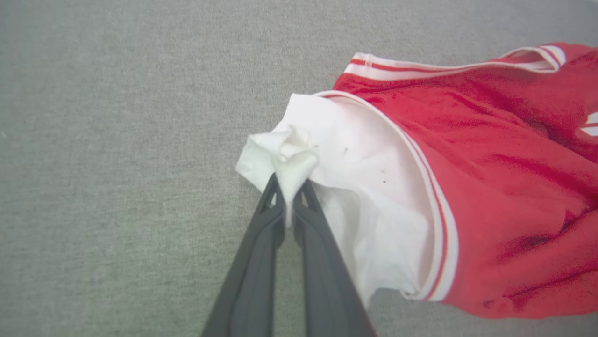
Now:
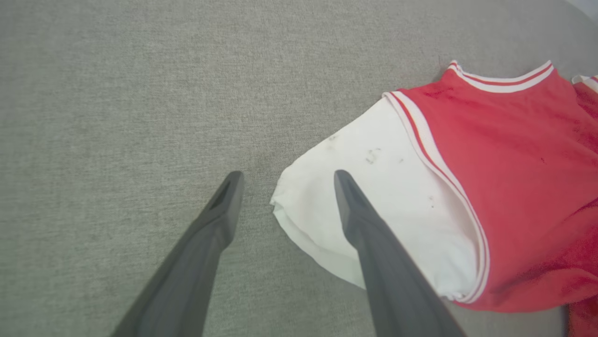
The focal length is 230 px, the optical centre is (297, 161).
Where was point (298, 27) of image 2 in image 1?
[298, 35]
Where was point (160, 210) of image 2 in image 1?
[163, 201]
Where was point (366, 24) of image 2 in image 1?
[364, 27]
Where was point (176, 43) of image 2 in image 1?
[185, 54]
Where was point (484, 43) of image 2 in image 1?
[489, 39]
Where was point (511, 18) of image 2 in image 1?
[518, 14]
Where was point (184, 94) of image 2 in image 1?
[190, 97]
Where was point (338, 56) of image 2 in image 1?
[336, 58]
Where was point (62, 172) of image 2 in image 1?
[79, 167]
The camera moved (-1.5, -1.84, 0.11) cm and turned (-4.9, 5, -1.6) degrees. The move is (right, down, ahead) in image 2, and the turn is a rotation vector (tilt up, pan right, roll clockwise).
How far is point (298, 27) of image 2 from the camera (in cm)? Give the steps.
In image 1: (298, 35)
Lens distortion: small
With the camera's turn undone = (298, 35) rotated by (4.9, -5, 1.6) degrees = (281, 7)
Parallax in y = 7 - 27 = -20 px
Pixels from centre = 7 - 161 = -154 px
Depth = (focal length * move down - pixels from centre * move ahead) / parallax = (230 * (-1.84) - (-154) * 0.11) / (-20) = (-423.2 - (-16.94)) / (-20) = -406.26 / (-20) = 20.3 cm
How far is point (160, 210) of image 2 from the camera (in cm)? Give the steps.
In image 1: (163, 201)
Lens distortion: small
With the camera's turn undone = (163, 201) rotated by (4.9, -5, 1.6) degrees = (135, 178)
Parallax in y = 178 - 210 = -32 px
Pixels from centre = 178 - 161 = 17 px
Depth = (focal length * move down - pixels from centre * move ahead) / parallax = (230 * (-1.84) - 17 * 0.11) / (-32) = (-423.2 - 1.87) / (-32) = -425.07 / (-32) = 13.3 cm
